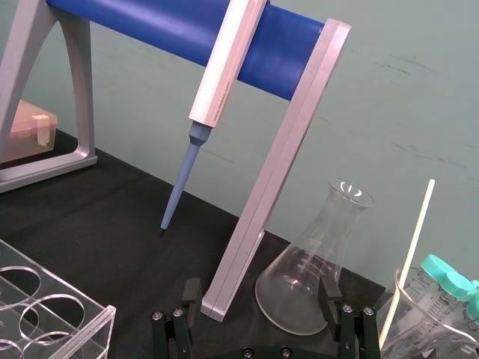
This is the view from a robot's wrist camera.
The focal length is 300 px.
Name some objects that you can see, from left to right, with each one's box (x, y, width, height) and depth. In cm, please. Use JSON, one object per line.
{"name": "pink plastic box", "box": [1, 100, 57, 62], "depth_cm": 39.5}
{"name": "pipette", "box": [160, 0, 107, 236], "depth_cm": 21.9}
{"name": "glass beaker", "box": [255, 179, 119, 156], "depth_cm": 27.8}
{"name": "glass beaker", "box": [381, 269, 98, 90], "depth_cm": 24.8}

